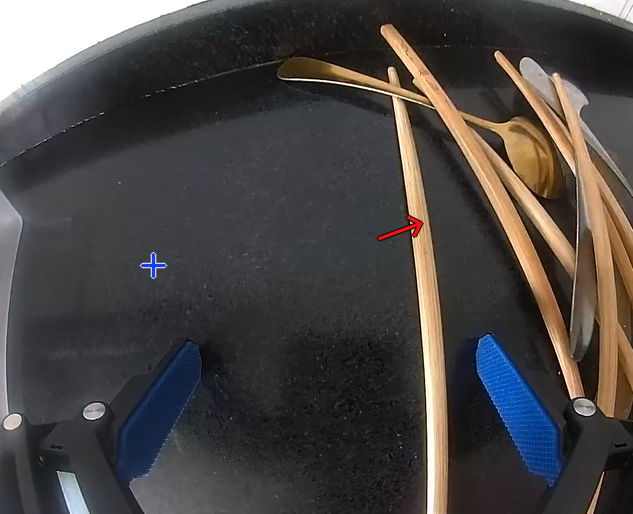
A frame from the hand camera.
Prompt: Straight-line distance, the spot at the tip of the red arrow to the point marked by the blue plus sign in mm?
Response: 111

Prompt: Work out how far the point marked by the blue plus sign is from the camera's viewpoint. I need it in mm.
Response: 133

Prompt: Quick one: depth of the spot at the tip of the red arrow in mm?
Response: 126

